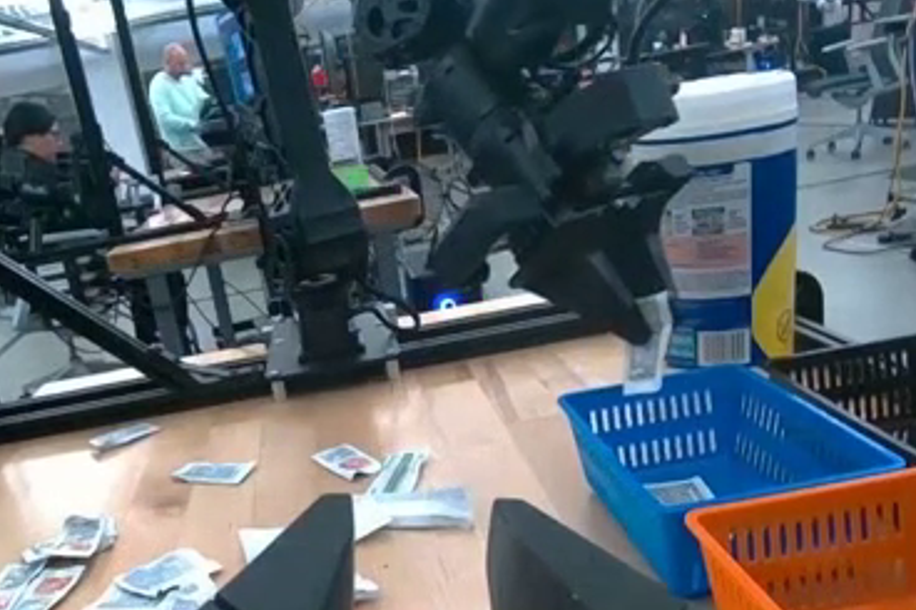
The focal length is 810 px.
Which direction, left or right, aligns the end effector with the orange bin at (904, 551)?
Right
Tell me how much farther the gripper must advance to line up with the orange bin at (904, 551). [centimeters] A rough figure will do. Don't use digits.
Twenty-two centimetres
